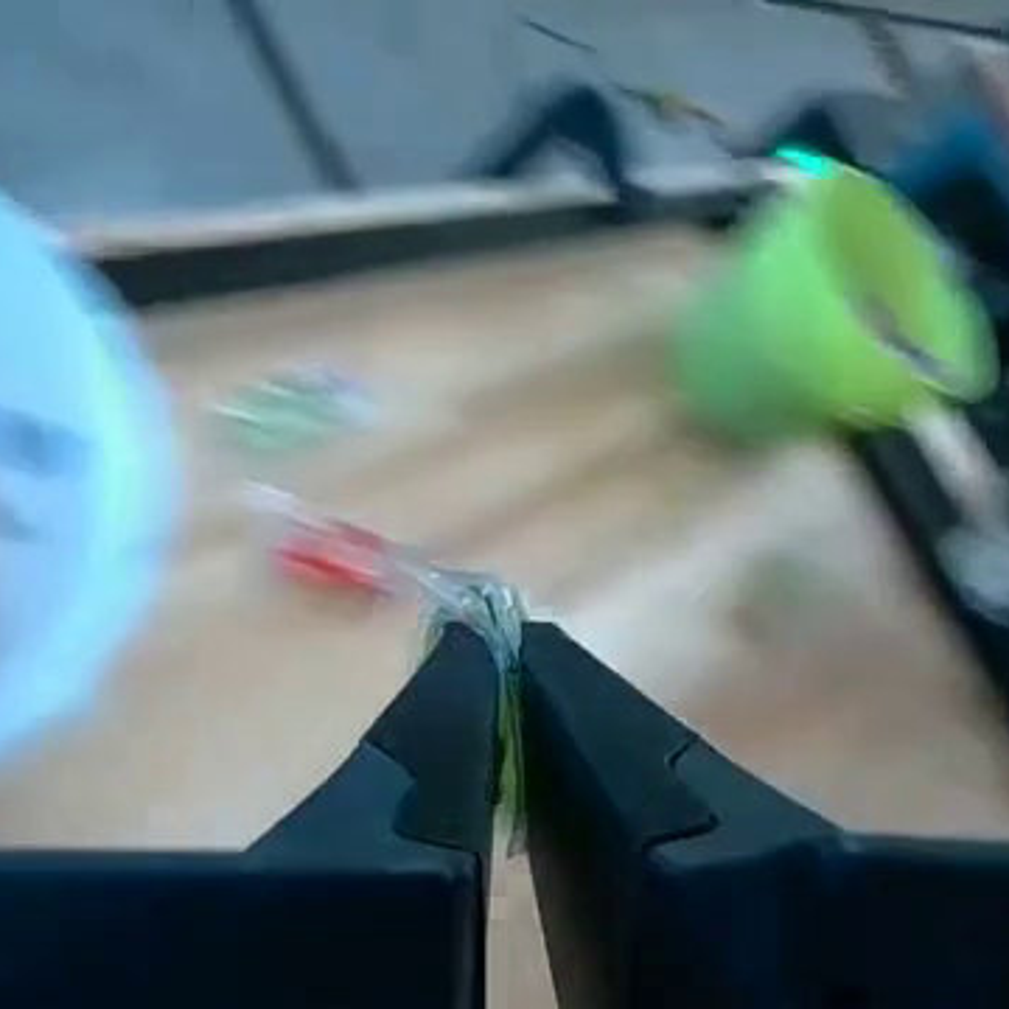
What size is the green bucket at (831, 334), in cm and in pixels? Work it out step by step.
True size ≈ 17.5 cm
Edges: (674, 356), (951, 267)
Size in the image = √((951 - 674)² + (356 - 267)²) = 291 px
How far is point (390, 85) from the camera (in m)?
1.97
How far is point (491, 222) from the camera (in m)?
0.48
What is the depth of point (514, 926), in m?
0.34
